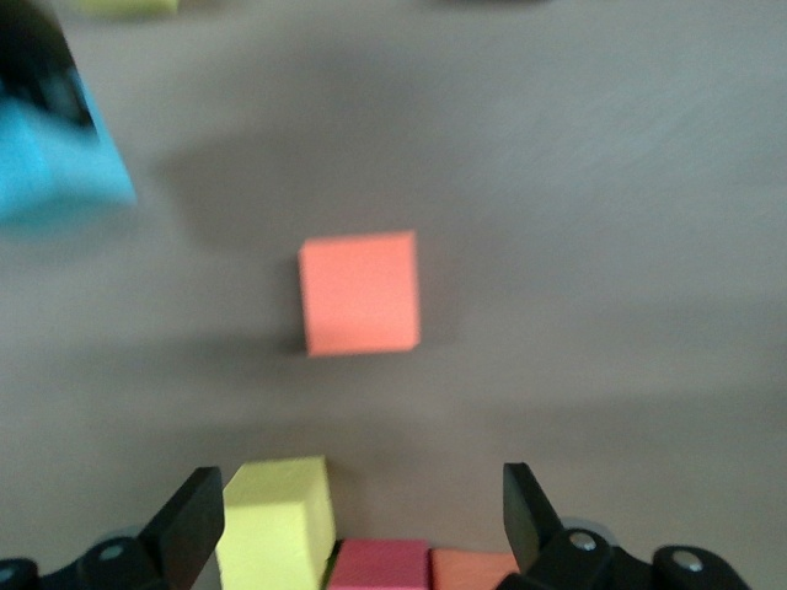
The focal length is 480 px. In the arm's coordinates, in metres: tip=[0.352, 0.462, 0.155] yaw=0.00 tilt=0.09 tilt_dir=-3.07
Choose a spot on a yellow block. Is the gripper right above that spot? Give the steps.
Yellow block: at (277, 541)
Going straight down, the gripper lands at: (398, 356)
Gap right in the image ≈ -0.069 m
Gap up in the image ≈ -0.099 m
Image right, in the arm's axes = (cos(yaw), sin(yaw)) = (cos(0.00), sin(0.00)) = (1.000, 0.000)
Image up, in the arm's axes = (-sin(yaw), cos(yaw)) = (0.000, 1.000)
Move = gap right × image right + gap up × image up = -0.069 × (1.000, 0.000) + (-0.099) × (0.000, 1.000) = (-0.069, -0.099) m
New position = tip + move = (0.352, 0.462) + (-0.069, -0.099) = (0.283, 0.363) m
Distance to move = √((-0.069)² + (-0.099)²) = 0.121 m
Lined up (within 0.02 m)? 0.121 ≥ 0.02, so no
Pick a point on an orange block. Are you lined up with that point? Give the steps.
Orange block: at (359, 279)
Going straight down, the gripper lands at: (398, 356)
Gap right in the image ≈ -0.016 m
Gap up in the image ≈ 0.057 m
Image right, in the arm's axes = (cos(yaw), sin(yaw)) = (cos(0.00), sin(0.00)) = (1.000, 0.000)
Image up, in the arm's axes = (-sin(yaw), cos(yaw)) = (0.000, 1.000)
Move = gap right × image right + gap up × image up = -0.016 × (1.000, 0.000) + 0.057 × (0.000, 1.000) = (-0.016, 0.057) m
New position = tip + move = (0.352, 0.462) + (-0.016, 0.057) = (0.336, 0.519) m
Distance to move = √((-0.016)² + 0.057²) = 0.059 m
Lined up (within 0.02 m)? 0.059 ≥ 0.02, so no
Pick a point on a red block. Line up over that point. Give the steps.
Red block: at (370, 564)
Going straight down, the gripper lands at: (398, 356)
Gap right in the image ≈ -0.017 m
Gap up in the image ≈ -0.133 m
Image right, in the arm's axes = (cos(yaw), sin(yaw)) = (cos(0.00), sin(0.00)) = (1.000, 0.000)
Image up, in the arm's axes = (-sin(yaw), cos(yaw)) = (0.000, 1.000)
Move = gap right × image right + gap up × image up = -0.017 × (1.000, 0.000) + (-0.133) × (0.000, 1.000) = (-0.017, -0.133) m
New position = tip + move = (0.352, 0.462) + (-0.017, -0.133) = (0.335, 0.329) m
Distance to move = √((-0.017)² + (-0.133)²) = 0.134 m
Lined up before the move (within 0.02 m)? 0.134 ≥ 0.02, so no
